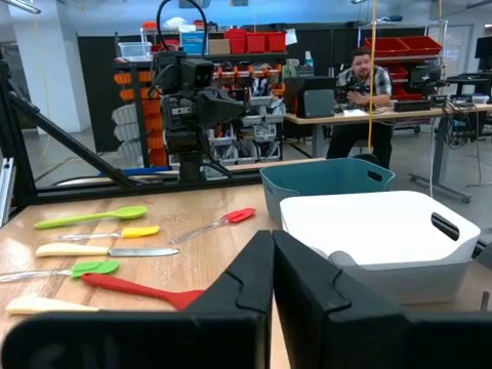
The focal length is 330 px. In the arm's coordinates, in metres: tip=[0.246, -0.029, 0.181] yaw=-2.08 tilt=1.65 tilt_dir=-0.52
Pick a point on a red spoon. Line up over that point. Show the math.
Red spoon: at (179, 298)
Going straight down, the gripper lands: below the picture
Error right in the picture ~ -0.090 m
Error up in the picture ~ 0.236 m
Picture right, in the arm's axes = (cos(yaw), sin(yaw)) = (cos(-2.08), sin(-2.08)) = (-0.487, -0.873)
Picture up, in the arm's axes = (-sin(yaw), cos(yaw)) = (0.873, -0.487)
Move = error right * picture right + error up * picture up = -0.090 * (-0.487, -0.873) + 0.236 * (0.873, -0.487) = (0.250, -0.036) m
New position = tip + move = (0.246, -0.029) + (0.250, -0.036) = (0.496, -0.065) m
Distance to move = sqrt(0.250**2 + (-0.036)**2) = 0.253 m
Already lined up (within 0.02 m)? 0.253 >= 0.02, so no
